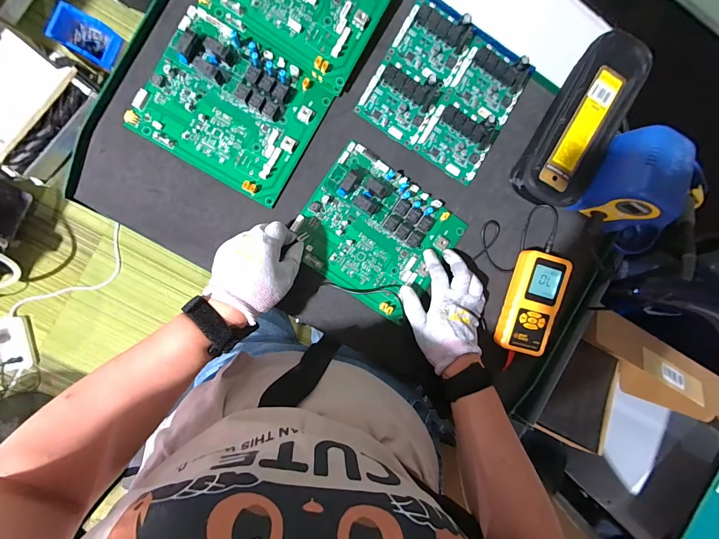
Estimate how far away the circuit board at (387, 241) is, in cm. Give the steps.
Opposite edges: (306, 203), (427, 288)
Actual span ≈ 19.8 cm
Apparent span = √((427 - 306)² + (288 - 203)²) = 148 px
Focal length ≈ 330 px
Distance from the camera = focal length × actual span / apparent span = 330 × 19.8 / 148 = 44.1 cm
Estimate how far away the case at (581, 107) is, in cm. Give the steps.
Opposite edges: (633, 35), (535, 203)
Actual span ≈ 26.5 cm
Apparent span = √((633 - 535)² + (203 - 35)²) = 194 px
Distance from the camera = focal length × actual span / apparent span = 330 × 26.5 / 194 = 45.1 cm
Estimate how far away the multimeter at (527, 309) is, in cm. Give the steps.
Opposite edges: (547, 253), (515, 351)
Actual span ≈ 14.7 cm
Apparent span = √((547 - 515)² + (351 - 253)²) = 103 px
Distance from the camera = focal length × actual span / apparent span = 330 × 14.7 / 103 = 47.1 cm
